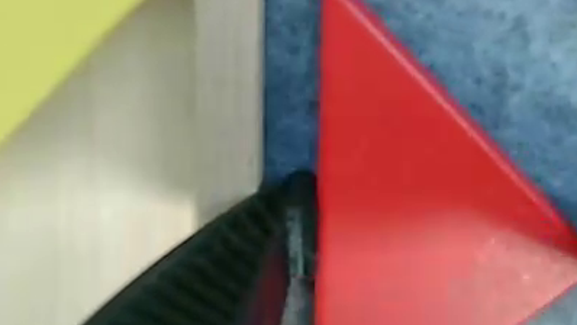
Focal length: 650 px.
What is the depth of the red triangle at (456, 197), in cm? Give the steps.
Real size ≈ 3.7 cm
Edges: (319, 195), (546, 199)
Size in the image = √((546 − 319)² + (199 − 195)²) = 227 px
Distance = focal length × real size ÷ size in the image = 650 × 3.7 ÷ 227 = 10.6 cm
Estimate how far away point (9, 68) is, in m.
0.100
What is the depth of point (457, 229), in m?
0.109
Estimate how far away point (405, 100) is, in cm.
10.3
